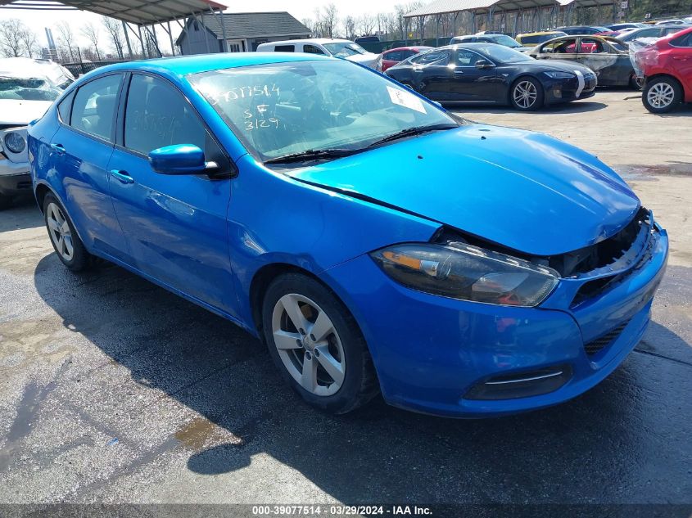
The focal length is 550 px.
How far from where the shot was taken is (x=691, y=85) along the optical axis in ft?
32.7

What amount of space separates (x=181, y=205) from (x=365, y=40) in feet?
162

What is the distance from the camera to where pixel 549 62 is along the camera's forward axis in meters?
12.0

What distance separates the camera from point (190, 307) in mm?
3918

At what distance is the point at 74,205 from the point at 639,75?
1064 centimetres

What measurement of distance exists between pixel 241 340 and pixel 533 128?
8166 mm

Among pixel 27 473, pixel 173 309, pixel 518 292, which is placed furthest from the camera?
pixel 173 309

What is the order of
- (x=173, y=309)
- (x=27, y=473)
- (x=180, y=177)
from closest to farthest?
(x=27, y=473) → (x=180, y=177) → (x=173, y=309)

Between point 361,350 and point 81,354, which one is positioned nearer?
point 361,350

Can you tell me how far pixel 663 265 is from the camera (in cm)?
254

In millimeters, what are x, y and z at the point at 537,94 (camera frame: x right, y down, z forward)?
(4042, -3472, 11695)

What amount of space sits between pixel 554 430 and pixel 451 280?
93cm

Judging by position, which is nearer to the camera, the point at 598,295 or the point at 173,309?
the point at 598,295

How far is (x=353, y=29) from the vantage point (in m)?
79.1

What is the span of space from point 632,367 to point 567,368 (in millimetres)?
972

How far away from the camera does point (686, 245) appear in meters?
4.32

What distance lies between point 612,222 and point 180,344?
2499 mm

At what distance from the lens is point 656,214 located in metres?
4.98

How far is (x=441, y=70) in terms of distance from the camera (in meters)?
13.2

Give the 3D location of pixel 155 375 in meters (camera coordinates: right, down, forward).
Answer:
(-1.07, 0.65, 3.11)

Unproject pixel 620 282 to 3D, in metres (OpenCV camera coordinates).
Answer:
(1.10, 0.10, 2.23)

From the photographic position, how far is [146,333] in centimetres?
359

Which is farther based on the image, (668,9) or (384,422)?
(668,9)
